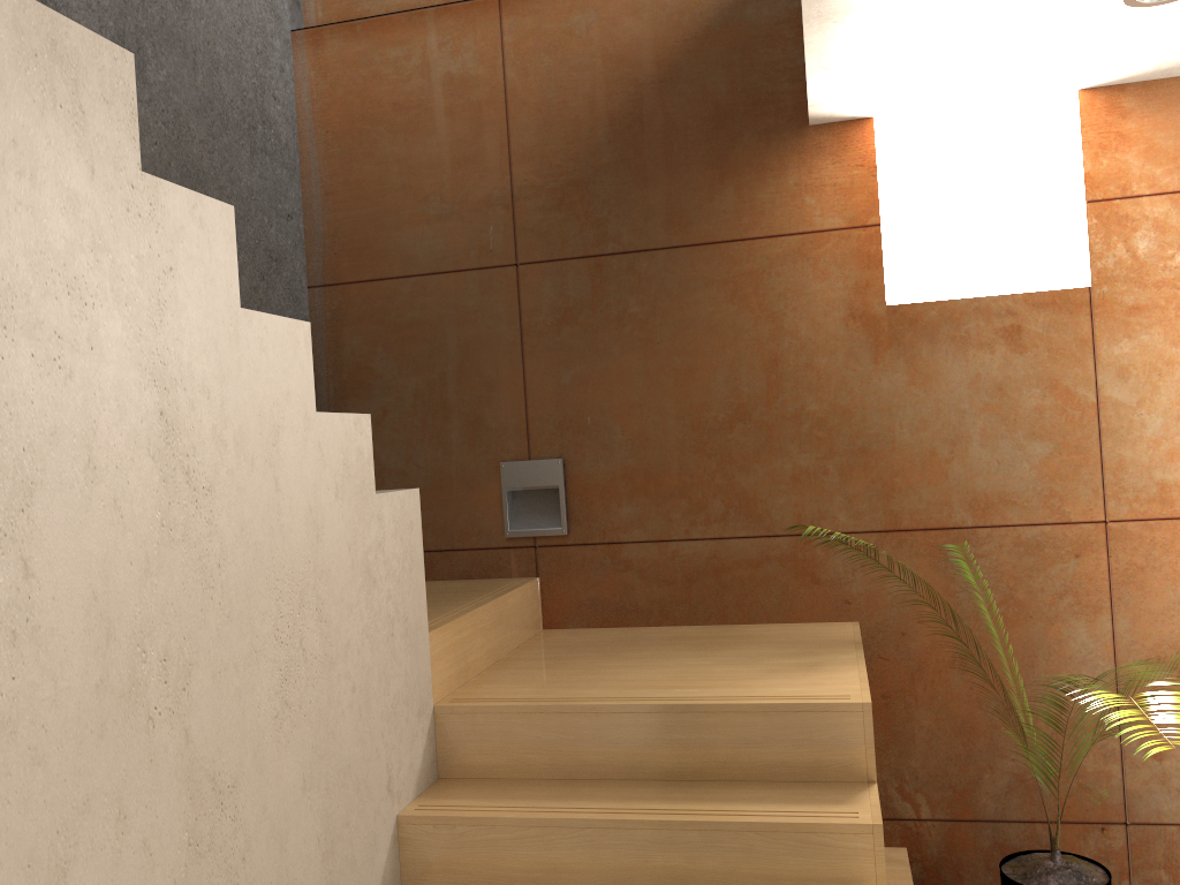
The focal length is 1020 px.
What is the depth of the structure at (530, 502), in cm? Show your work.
Opposite edges: (534, 460), (534, 536)
Physical size ≈ 26.5 cm
Size in the image = 536 − 460 = 76 px
Depth = focal length × physical size ÷ size in the image = 1020 × 26.5 ÷ 76 = 355.7 cm
